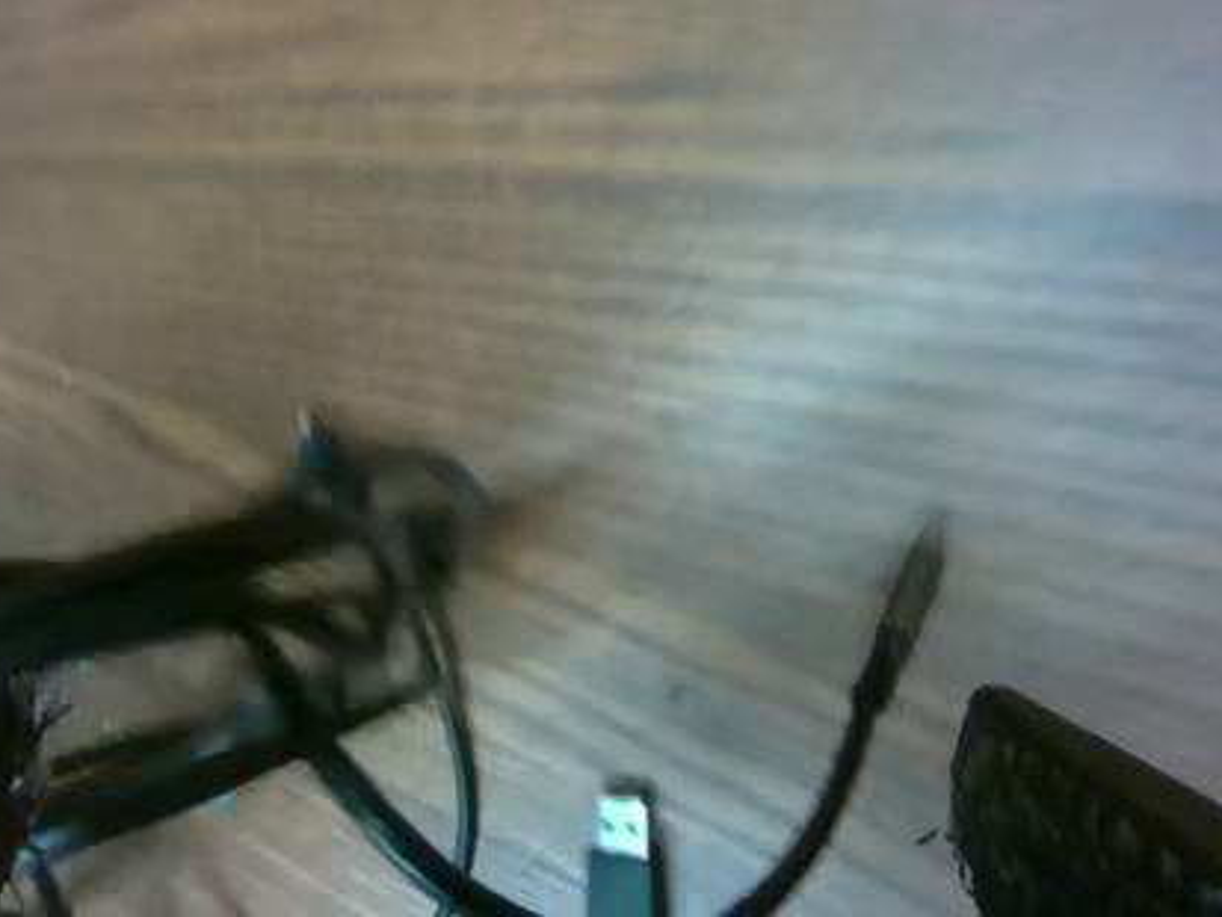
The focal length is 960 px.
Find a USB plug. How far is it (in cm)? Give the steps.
Location: (616, 844)
Edges: (590, 846), (664, 846)
Span in the image = 664 - 590 = 74 px
Physical span: about 1.7 cm
Distance from the camera = focal length * physical span / span in the image = 960 * 1.7 / 74 = 22.1 cm
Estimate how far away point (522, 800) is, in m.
0.235
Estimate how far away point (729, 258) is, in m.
0.226
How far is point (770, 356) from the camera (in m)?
0.221
